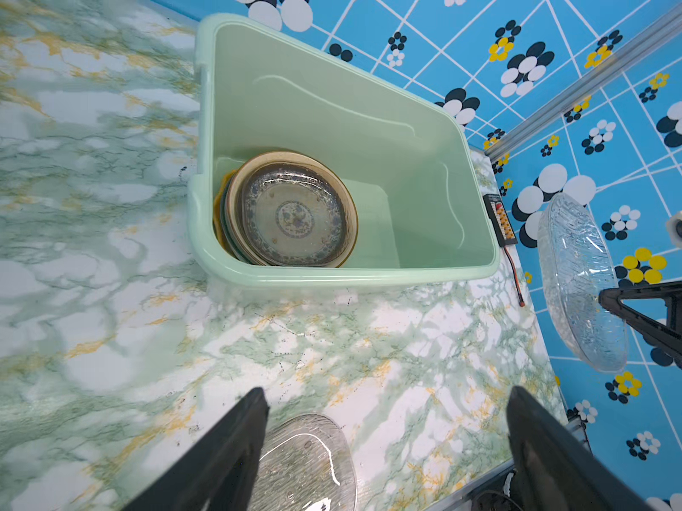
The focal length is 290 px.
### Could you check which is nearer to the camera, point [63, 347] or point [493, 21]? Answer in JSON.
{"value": "point [63, 347]"}

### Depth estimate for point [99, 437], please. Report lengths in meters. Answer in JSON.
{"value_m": 0.309}

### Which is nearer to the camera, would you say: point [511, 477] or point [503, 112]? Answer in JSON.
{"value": "point [511, 477]"}

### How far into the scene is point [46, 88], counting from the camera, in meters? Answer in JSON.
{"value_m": 0.376}

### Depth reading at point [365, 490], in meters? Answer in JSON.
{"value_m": 0.388}

